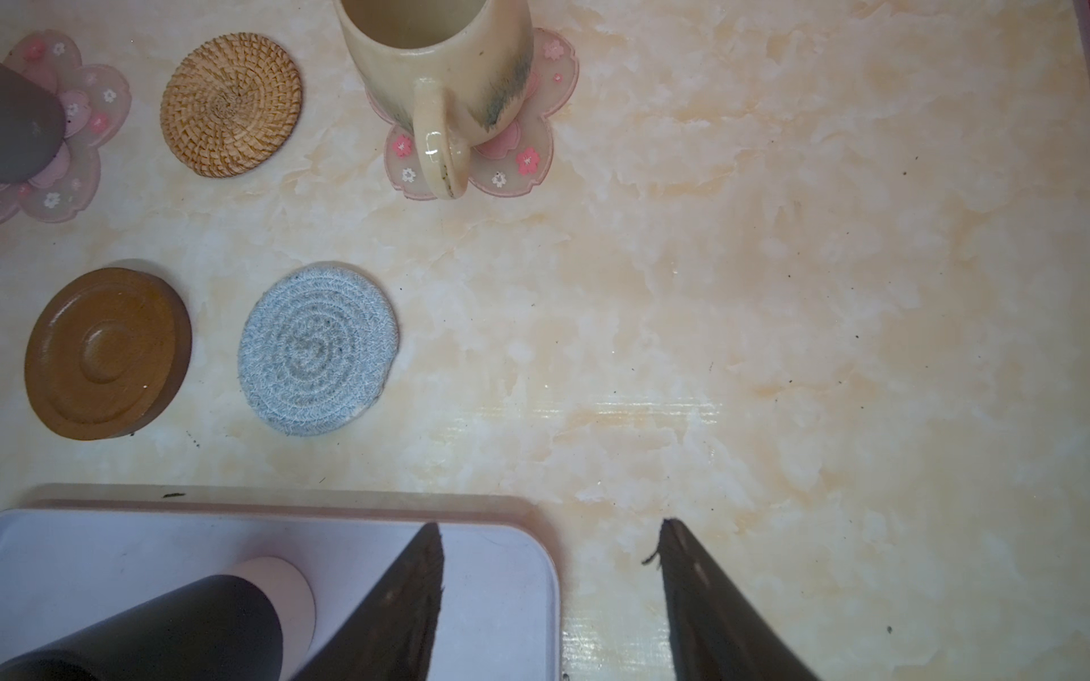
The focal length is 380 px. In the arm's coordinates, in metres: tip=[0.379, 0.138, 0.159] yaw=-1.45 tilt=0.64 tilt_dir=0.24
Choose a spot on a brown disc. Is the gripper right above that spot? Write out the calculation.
Brown disc: at (107, 354)
Spot straight below the gripper: (565, 453)
Gap right in the picture ≈ -0.314 m
Gap up in the picture ≈ 0.061 m
Picture right, in the arm's axes = (cos(yaw), sin(yaw)) = (cos(-1.45), sin(-1.45)) = (0.121, -0.993)
Picture up, in the arm's axes = (-sin(yaw), cos(yaw)) = (0.993, 0.121)
Move = gap right × picture right + gap up × picture up = -0.314 × (0.121, -0.993) + 0.061 × (0.993, 0.121) = (0.023, 0.319) m
New position = tip + move = (0.379, 0.138) + (0.023, 0.319) = (0.402, 0.457) m
Length of the move = √(0.023² + 0.319²) = 0.320 m
Lined up (within 0.02 m)? 0.320 ≥ 0.02, so no
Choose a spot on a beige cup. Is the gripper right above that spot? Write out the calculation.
Beige cup: at (436, 58)
Spot straight below the gripper: (565, 453)
Gap right in the picture ≈ -0.056 m
Gap up in the picture ≈ 0.181 m
Picture right, in the arm's axes = (cos(yaw), sin(yaw)) = (cos(-1.45), sin(-1.45)) = (0.121, -0.993)
Picture up, in the arm's axes = (-sin(yaw), cos(yaw)) = (0.993, 0.121)
Move = gap right × picture right + gap up × picture up = -0.056 × (0.121, -0.993) + 0.181 × (0.993, 0.121) = (0.173, 0.078) m
New position = tip + move = (0.379, 0.138) + (0.173, 0.078) = (0.552, 0.216) m
Length of the move = √(0.173² + 0.078²) = 0.190 m
Lined up (within 0.02 m)? 0.190 ≥ 0.02, so no
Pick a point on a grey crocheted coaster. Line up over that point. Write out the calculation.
Grey crocheted coaster: at (318, 347)
Spot straight below the gripper: (565, 453)
Gap right in the picture ≈ -0.161 m
Gap up in the picture ≈ 0.064 m
Picture right, in the arm's axes = (cos(yaw), sin(yaw)) = (cos(-1.45), sin(-1.45)) = (0.121, -0.993)
Picture up, in the arm's axes = (-sin(yaw), cos(yaw)) = (0.993, 0.121)
Move = gap right × picture right + gap up × picture up = -0.161 × (0.121, -0.993) + 0.064 × (0.993, 0.121) = (0.044, 0.168) m
New position = tip + move = (0.379, 0.138) + (0.044, 0.168) = (0.423, 0.306) m
Length of the move = √(0.044² + 0.168²) = 0.174 m
Lined up to begin with (within 0.02 m)? 0.174 ≥ 0.02, so no
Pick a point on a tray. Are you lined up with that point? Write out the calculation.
Tray: at (118, 560)
Spot straight below the gripper: (565, 453)
Gap right in the picture ≈ -0.289 m
Gap up in the picture ≈ -0.063 m
Picture right, in the arm's axes = (cos(yaw), sin(yaw)) = (cos(-1.45), sin(-1.45)) = (0.121, -0.993)
Picture up, in the arm's axes = (-sin(yaw), cos(yaw)) = (0.993, 0.121)
Move = gap right × picture right + gap up × picture up = -0.289 × (0.121, -0.993) + (-0.063) × (0.993, 0.121) = (-0.098, 0.279) m
New position = tip + move = (0.379, 0.138) + (-0.098, 0.279) = (0.281, 0.417) m
Length of the move = √((-0.098)² + 0.279²) = 0.296 m
Lined up (within 0.02 m)? 0.296 ≥ 0.02, so no
